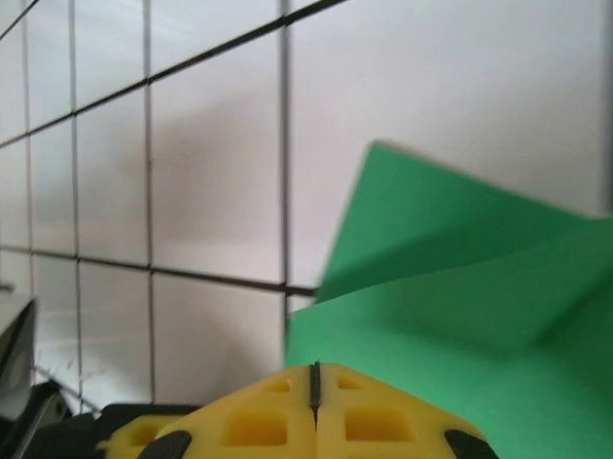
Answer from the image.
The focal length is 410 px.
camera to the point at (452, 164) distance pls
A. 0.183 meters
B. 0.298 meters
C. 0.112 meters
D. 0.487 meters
C.
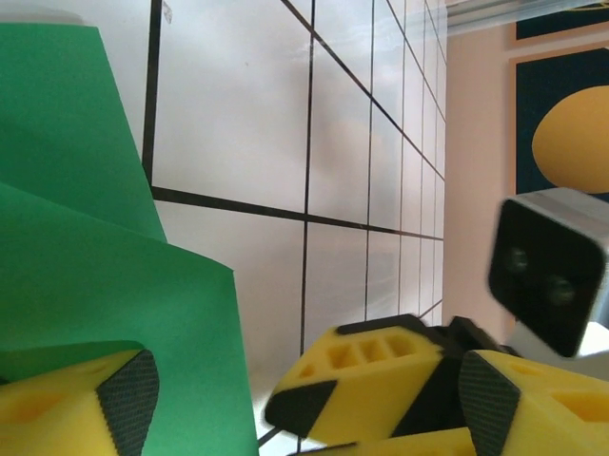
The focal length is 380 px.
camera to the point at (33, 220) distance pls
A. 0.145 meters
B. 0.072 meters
B.
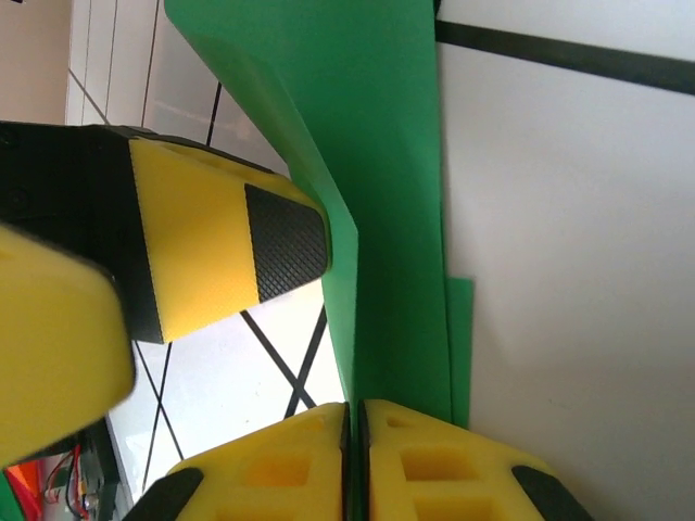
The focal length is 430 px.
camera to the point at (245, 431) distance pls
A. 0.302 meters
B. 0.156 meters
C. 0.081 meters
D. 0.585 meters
B.
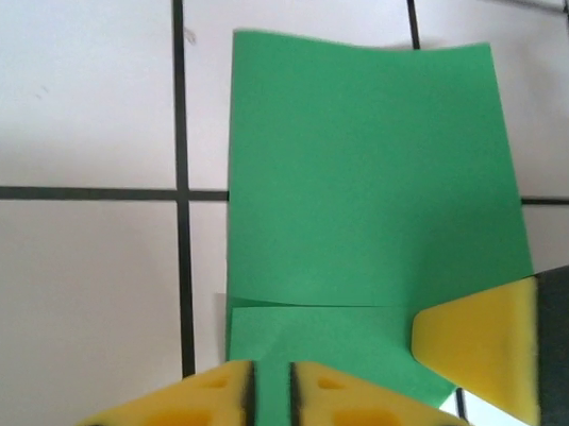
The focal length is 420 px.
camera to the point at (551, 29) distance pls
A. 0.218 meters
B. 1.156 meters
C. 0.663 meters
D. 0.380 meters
A.
